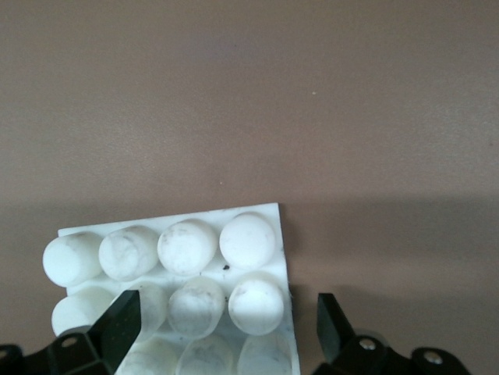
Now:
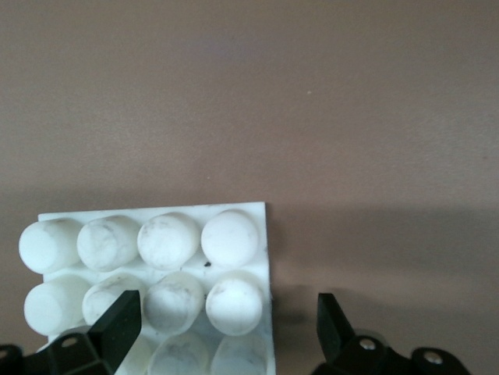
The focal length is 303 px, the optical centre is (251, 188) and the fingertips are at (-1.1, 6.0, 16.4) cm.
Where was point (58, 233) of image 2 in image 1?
[80, 246]
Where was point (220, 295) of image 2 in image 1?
[242, 296]
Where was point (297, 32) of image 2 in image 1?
[298, 35]
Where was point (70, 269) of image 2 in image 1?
[93, 280]
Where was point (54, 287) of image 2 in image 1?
[79, 300]
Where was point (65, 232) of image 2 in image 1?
[86, 245]
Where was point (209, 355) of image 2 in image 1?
[234, 356]
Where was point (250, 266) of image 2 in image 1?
[269, 267]
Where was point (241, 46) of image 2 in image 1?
[244, 53]
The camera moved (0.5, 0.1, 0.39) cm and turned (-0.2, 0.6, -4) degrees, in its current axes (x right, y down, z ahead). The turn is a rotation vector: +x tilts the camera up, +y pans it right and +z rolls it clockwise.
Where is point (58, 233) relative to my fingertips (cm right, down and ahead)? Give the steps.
Match in image 1: (80, 246)
Lens distortion: small
With the camera's turn undone = (80, 246) rotated by (0.2, -0.6, 4) degrees = (72, 233)
Shift in x = 72 - 58 = 14 px
Pixels from centre = 72 - 251 = -179 px
Depth = (focal length · move right - pixels from centre · move ahead) / shift = (303 · 0.5 - (-179) · 0.39) / 14 = (151.5 - (-69.81)) / 14 = 221.31 / 14 = 15.8 cm
Right of the camera = (x - centre x) · depth / focal length = (58 - 251) · 15.8 / 303 = -10.1 cm
Down from the camera = (y - centre y) · depth / focal length = (233 - 188) · 15.8 / 303 = 2.3 cm
From the fingertips = (right, down, depth) - fingertips = (-10.1, 2.3, 15.8) - (-1.1, 6.0, 16.4) = (-9.0, -3.7, -0.6) cm
Between the fingers? no
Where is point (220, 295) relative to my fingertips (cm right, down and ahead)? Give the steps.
Match in image 1: (242, 296)
Lens distortion: small
With the camera's turn undone = (242, 296) rotated by (0.2, -0.6, 4) degrees = (231, 294)
Shift in x = 231 - 220 = 11 px
Pixels from centre = 231 - 251 = -20 px
Depth = (focal length · move right - pixels from centre · move ahead) / shift = (303 · 0.5 - (-20) · 0.39) / 11 = (151.5 - (-7.8)) / 11 = 159.3 / 11 = 14.5 cm
Right of the camera = (x - centre x) · depth / focal length = (220 - 251) · 14.5 / 303 = -1.5 cm
Down from the camera = (y - centre y) · depth / focal length = (295 - 188) · 14.5 / 303 = 5.1 cm
From the fingertips = (right, down, depth) - fingertips = (-1.5, 5.1, 14.5) - (-1.1, 6.0, 16.4) = (-0.4, -0.9, -1.9) cm
Between the fingers? maybe
